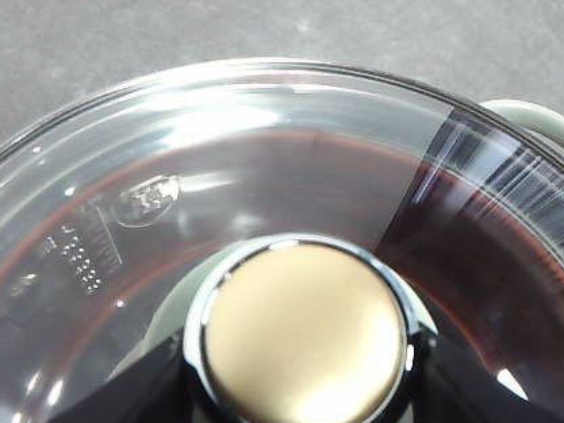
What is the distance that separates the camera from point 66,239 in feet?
0.662

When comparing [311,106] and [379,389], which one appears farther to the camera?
[311,106]

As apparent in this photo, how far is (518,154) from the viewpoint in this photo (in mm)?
206

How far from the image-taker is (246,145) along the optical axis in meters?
0.220

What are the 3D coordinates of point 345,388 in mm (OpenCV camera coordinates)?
(11, 30, 105)

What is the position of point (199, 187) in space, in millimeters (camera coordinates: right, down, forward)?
(-29, -9, 217)

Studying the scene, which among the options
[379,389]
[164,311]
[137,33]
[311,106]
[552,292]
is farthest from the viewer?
[137,33]

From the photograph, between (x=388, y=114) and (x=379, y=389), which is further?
(x=388, y=114)

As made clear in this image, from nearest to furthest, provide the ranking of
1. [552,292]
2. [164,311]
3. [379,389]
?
[379,389] → [164,311] → [552,292]

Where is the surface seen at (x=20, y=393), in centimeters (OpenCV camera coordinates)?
(-8.2, 5.7, 19.6)

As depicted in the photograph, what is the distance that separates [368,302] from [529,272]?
11.2cm

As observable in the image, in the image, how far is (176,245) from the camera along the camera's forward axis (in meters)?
0.217

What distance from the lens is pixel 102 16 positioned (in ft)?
1.406

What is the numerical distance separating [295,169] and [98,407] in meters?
0.139

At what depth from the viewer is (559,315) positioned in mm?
199

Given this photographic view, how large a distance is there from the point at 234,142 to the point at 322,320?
0.119m

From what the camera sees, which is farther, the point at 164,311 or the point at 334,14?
the point at 334,14

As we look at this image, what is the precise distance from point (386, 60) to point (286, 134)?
0.222m

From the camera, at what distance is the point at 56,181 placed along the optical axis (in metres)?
0.199

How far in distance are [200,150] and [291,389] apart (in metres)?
0.127

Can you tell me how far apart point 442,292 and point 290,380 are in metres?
0.125

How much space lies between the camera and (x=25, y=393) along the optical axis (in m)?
0.197

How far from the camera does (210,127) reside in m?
0.217
